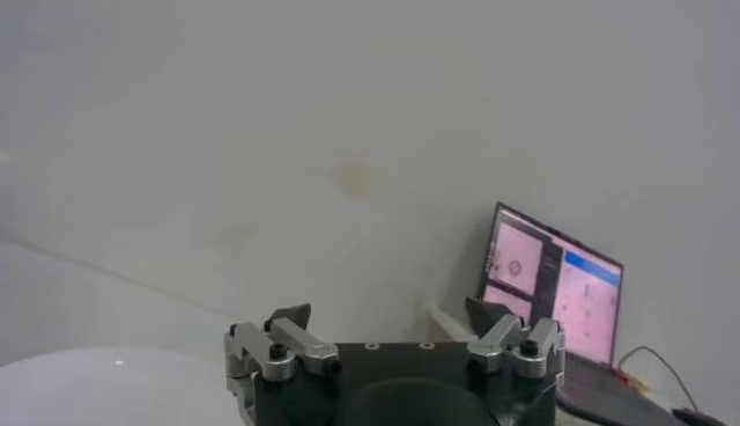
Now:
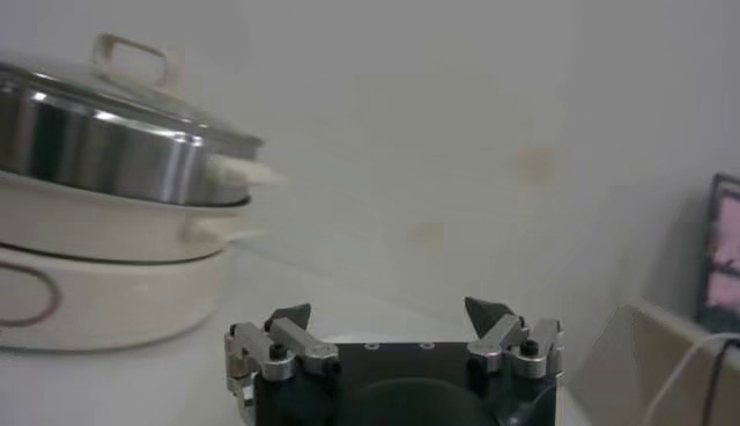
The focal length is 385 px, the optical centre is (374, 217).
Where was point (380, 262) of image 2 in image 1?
[184, 265]
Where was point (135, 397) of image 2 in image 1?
out of view
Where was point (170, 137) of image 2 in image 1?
out of view
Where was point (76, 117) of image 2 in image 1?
out of view
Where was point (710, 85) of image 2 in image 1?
[497, 127]
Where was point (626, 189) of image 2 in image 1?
[430, 208]
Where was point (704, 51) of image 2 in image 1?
[494, 98]
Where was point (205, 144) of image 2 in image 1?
out of view
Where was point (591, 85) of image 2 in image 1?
[406, 110]
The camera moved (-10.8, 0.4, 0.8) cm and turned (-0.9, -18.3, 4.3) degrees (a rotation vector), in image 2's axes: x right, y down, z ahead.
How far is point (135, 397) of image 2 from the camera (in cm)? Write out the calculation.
In image 1: out of view, so can't triangulate
Estimated depth: about 31.1 cm
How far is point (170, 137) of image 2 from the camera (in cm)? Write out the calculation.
In image 1: out of view, so can't triangulate
Estimated depth: about 31.3 cm
